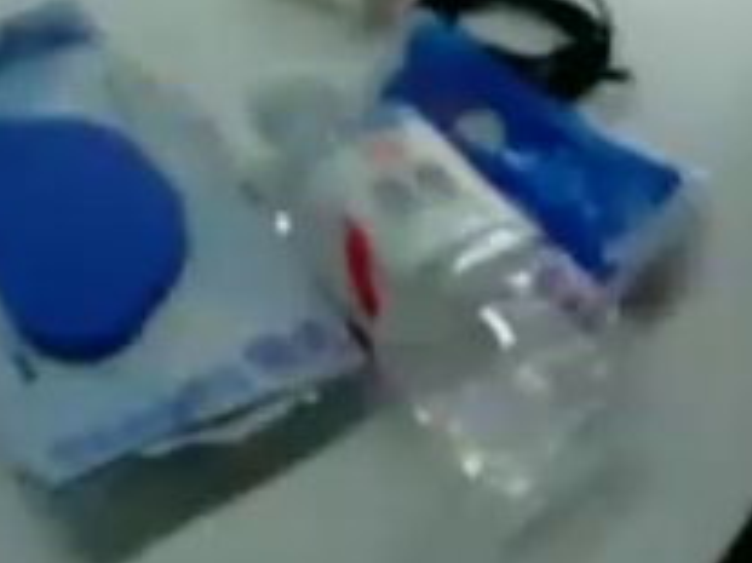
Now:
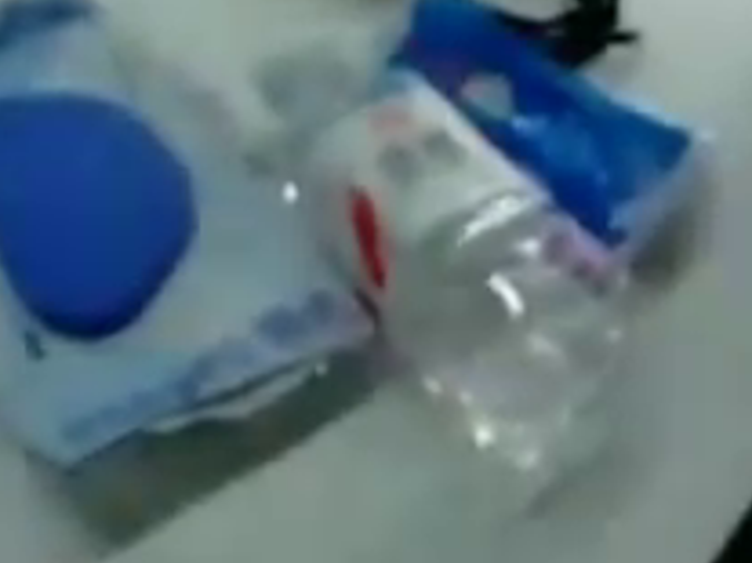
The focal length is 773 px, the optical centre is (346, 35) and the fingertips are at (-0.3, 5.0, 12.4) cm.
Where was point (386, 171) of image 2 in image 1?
[380, 202]
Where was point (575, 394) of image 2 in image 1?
[564, 426]
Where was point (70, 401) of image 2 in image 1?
[61, 423]
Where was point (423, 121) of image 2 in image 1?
[416, 154]
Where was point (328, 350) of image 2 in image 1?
[319, 379]
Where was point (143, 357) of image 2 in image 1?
[134, 381]
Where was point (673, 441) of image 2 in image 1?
[661, 472]
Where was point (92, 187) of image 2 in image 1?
[85, 210]
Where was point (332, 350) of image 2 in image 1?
[323, 379]
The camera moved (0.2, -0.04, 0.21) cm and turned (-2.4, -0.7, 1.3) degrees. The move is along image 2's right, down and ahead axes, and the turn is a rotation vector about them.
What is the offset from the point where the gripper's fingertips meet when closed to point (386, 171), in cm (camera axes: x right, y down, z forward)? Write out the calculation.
In image 1: (380, 202)
Lens distortion: small
Corrected for the turn = (380, 202) rotated by (2.4, 0.7, -1.3) degrees = (393, 168)
Parallax in x = 393 − 386 = 7 px, too small to triangulate
Depth ≈ 21.2 cm
Right of the camera = (x − centre x) × depth / focal length = (386 − 346) × 21.2 / 773 = 1.1 cm
Down from the camera = (y − centre y) × depth / focal length = (171 − 35) × 21.2 / 773 = 3.7 cm
From the fingertips = (right, down, depth) − fingertips = (1.1, 3.7, 21.2) − (-0.3, 5.0, 12.4) = (1.4, -1.3, 8.8) cm
Between the fingers? no
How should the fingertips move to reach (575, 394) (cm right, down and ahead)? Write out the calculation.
In image 1: (564, 426)
Lens distortion: too large to triangulate
Depth ≈ 18.8 cm
Right of the camera ≈ 6.3 cm
Down from the camera ≈ 9.8 cm
From the fingertips = (right, down, depth) − fingertips = (6.3, 9.8, 18.8) − (-0.3, 5.0, 12.4) = (6.6, 4.8, 6.4) cm
Between the fingers? no
